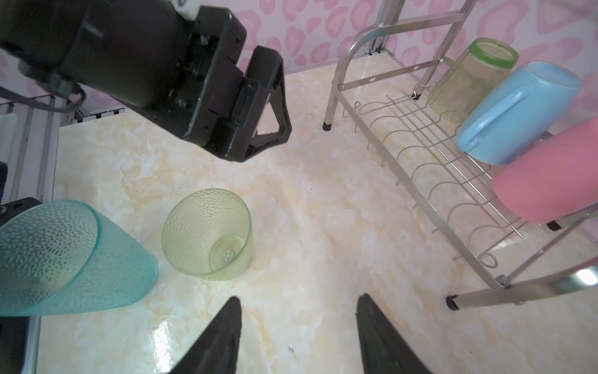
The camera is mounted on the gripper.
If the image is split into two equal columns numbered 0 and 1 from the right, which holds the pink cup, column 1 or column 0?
column 0
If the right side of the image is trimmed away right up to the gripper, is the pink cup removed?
yes
